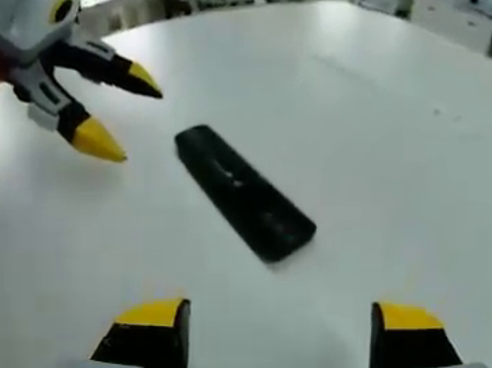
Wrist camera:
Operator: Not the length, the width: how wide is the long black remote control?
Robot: 3.9 cm
